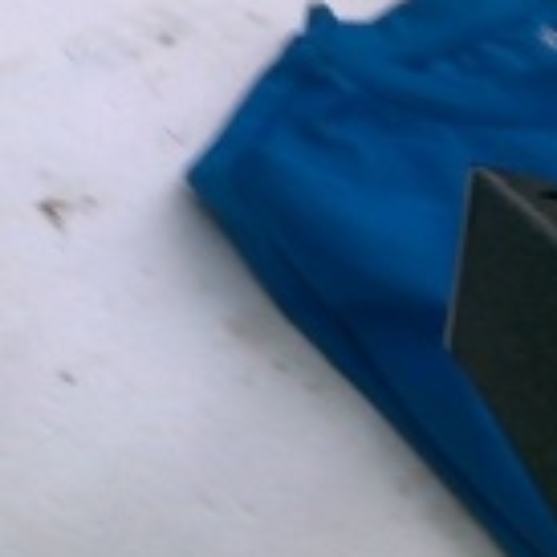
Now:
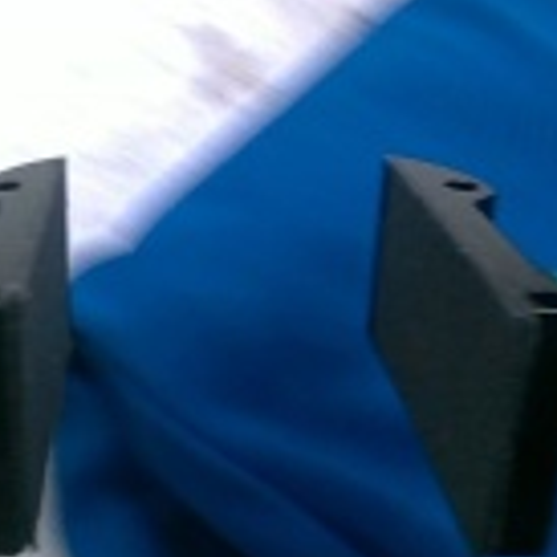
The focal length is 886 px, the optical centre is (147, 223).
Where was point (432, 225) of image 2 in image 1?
on the gripper
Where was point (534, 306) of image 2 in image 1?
on the gripper
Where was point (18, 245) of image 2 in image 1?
on the gripper
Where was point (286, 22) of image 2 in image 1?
out of view
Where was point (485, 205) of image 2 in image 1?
on the gripper
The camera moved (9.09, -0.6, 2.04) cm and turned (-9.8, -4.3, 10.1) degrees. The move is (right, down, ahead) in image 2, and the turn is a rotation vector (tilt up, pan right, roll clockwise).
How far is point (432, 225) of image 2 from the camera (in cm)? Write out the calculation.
Same point in image 1: it moves with the camera, so can't triangulate
Depth ≈ 9.4 cm
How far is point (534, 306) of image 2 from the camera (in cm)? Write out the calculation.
Same point in image 1: it moves with the camera, so can't triangulate
Depth ≈ 7.8 cm
